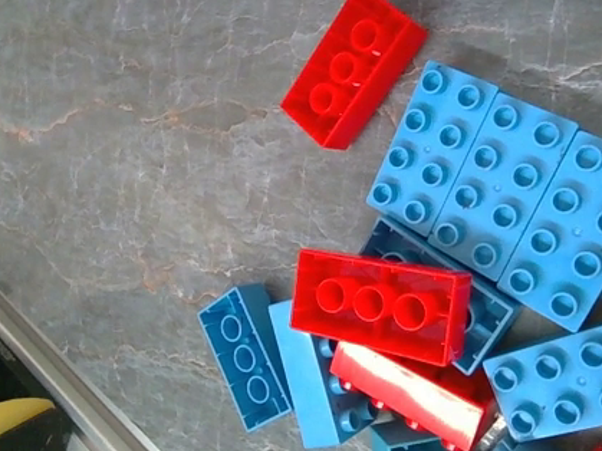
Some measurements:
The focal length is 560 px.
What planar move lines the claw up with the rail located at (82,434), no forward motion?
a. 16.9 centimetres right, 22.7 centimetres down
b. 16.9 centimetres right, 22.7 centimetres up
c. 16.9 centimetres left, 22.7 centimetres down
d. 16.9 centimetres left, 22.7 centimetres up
c

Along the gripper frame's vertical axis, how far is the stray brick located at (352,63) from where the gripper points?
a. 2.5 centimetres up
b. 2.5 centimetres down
a

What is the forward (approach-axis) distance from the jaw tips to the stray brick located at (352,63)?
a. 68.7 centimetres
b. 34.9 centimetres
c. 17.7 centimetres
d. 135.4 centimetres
c

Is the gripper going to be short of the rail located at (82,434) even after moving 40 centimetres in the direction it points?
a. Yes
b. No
b

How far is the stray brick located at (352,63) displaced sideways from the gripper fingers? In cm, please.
0.8 centimetres right

